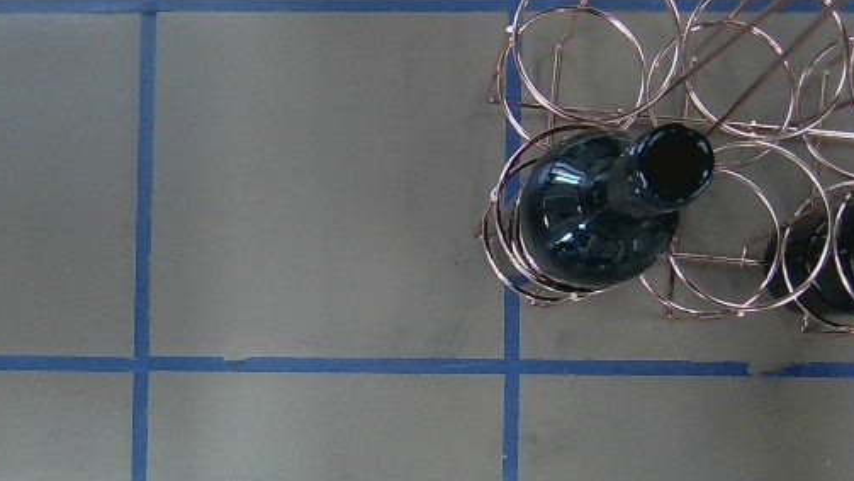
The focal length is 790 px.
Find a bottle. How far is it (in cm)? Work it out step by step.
Position in the image: (603, 198)
Opposite edges: (546, 154), (671, 236)
Apparent span = sqrt((671 - 546)^2 + (236 - 154)^2) = 149 px
True span ≈ 6.6 cm
Depth = focal length * true span / apparent span = 790 * 6.6 / 149 = 35.0 cm
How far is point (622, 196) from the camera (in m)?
0.29
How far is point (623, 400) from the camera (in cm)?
51.5
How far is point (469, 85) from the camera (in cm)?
51.8
